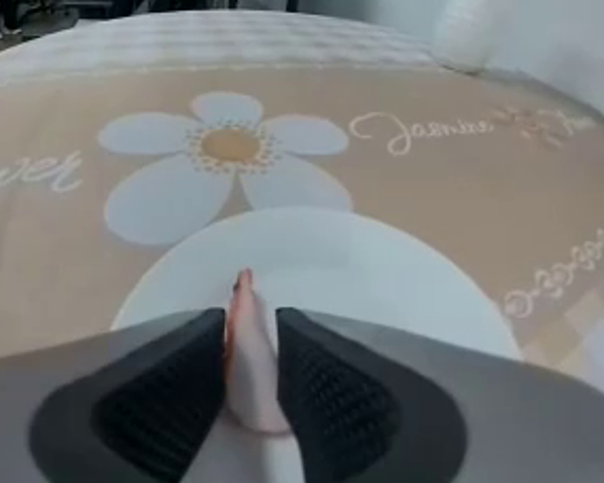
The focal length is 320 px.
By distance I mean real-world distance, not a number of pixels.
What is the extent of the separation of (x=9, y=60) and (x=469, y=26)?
0.633 m

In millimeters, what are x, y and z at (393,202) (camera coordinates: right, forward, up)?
(56, 195, 22)

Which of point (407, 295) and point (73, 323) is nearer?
point (73, 323)

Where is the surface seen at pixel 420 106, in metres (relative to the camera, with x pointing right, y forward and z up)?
(0.128, 0.309, 0.134)

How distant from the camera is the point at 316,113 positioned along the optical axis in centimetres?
25.7

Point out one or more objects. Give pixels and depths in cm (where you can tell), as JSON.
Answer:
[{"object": "plate", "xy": [382, 259], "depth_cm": 15.4}, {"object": "pale pink shrimp", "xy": [249, 369]}]

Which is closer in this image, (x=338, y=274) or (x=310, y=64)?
(x=338, y=274)

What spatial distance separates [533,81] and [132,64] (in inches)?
26.70

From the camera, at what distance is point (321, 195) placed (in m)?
0.187

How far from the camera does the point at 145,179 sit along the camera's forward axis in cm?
16.7

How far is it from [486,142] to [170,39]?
1.342ft

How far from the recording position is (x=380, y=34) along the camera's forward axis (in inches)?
21.25

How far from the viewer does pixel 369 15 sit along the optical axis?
3.245 ft

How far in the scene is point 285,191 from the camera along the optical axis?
0.184 meters

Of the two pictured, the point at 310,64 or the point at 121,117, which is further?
the point at 310,64

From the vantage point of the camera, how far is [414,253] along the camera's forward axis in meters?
0.157

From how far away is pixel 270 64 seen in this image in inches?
12.83

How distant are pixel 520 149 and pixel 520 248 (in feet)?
0.516
